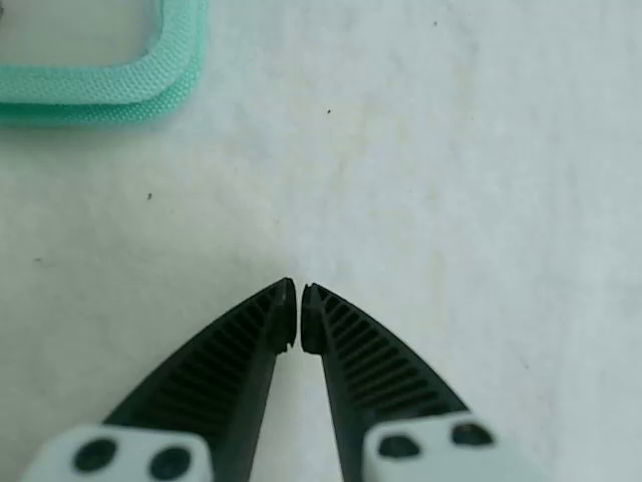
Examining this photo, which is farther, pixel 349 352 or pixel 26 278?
pixel 26 278

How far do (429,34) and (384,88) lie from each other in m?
0.028

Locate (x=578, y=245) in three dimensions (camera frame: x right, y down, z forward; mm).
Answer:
(92, 2, 170)

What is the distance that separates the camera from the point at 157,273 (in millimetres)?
158

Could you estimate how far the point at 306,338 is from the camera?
129 millimetres

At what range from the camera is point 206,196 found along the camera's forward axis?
0.160 m

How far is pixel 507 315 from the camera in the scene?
0.549 ft

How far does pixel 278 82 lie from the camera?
0.547 ft

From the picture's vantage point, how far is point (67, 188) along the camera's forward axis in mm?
157

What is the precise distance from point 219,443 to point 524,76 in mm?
162

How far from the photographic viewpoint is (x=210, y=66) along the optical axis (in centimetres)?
16.5

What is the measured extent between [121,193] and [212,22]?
0.230 feet

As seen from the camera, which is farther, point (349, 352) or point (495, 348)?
point (495, 348)

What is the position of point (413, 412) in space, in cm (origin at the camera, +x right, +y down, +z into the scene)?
(1.6, 3.3, 8.6)

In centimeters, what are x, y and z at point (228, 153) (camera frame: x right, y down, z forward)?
(-3.7, -3.2, 16.3)

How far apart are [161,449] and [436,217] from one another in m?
0.123

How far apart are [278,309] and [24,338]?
0.308ft

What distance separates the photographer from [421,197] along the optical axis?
0.168 metres

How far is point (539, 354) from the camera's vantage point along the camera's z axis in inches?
6.59

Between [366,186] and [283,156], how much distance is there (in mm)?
32
